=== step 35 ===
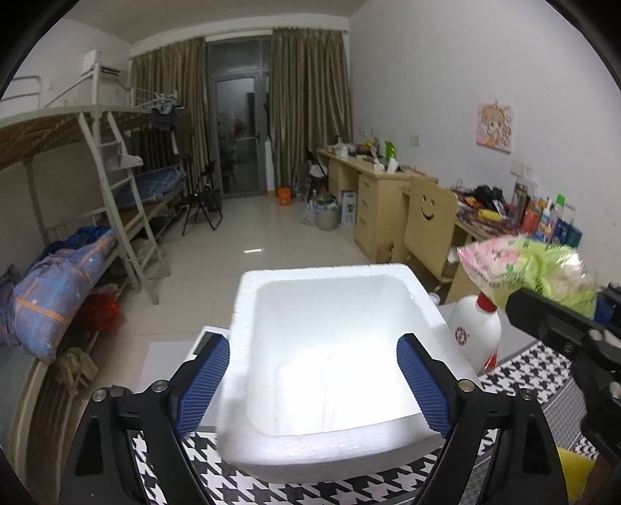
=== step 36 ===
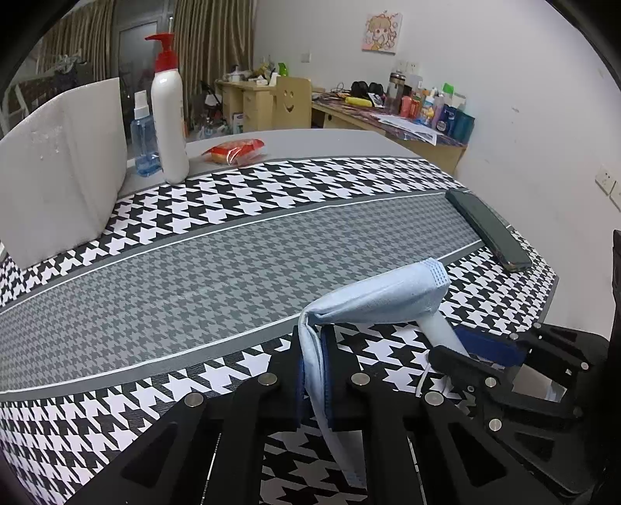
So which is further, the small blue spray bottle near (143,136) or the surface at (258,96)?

surface at (258,96)

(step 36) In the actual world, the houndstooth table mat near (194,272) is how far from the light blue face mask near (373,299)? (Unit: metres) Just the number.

0.13

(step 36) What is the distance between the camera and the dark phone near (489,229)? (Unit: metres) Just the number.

0.25

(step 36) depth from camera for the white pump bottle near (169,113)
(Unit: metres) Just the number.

0.18

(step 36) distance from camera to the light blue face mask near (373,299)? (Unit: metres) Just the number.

0.11

